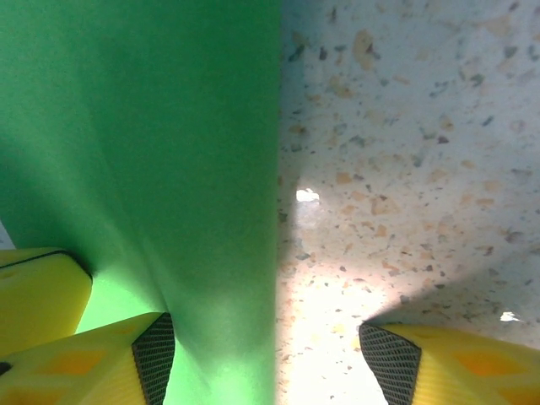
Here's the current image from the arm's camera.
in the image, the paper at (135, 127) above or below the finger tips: Above.
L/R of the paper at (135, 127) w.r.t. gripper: Left.
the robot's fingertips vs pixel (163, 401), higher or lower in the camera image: Higher.
